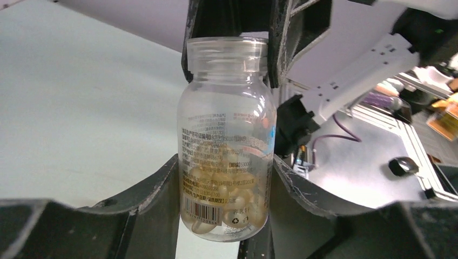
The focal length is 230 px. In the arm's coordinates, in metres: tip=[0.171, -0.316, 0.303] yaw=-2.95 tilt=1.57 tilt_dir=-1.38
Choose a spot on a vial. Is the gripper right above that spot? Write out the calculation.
Vial: pixel (226, 117)
Spot straight below the gripper: (228, 159)
Gap right in the picture ≈ -0.016 m
Gap up in the picture ≈ -0.014 m, ignoring height (the point only appears above the landing spot because of the viewpoint)
Picture right, in the arm's axes = (cos(yaw), sin(yaw)) = (cos(-2.95), sin(-2.95)) = (-0.982, -0.190)
Picture up, in the arm's axes = (-sin(yaw), cos(yaw)) = (0.190, -0.982)
Move = gap right × picture right + gap up × picture up = -0.016 × (-0.982, -0.190) + (-0.014) × (0.190, -0.982) = (0.013, 0.017) m
Goal = tip + move = (0.171, -0.316) + (0.013, 0.017) = (0.184, -0.299) m
Distance to move = √(0.013² + 0.017²) = 0.021 m
Lined up (within 0.02 m)? 0.021 ≥ 0.02, so no
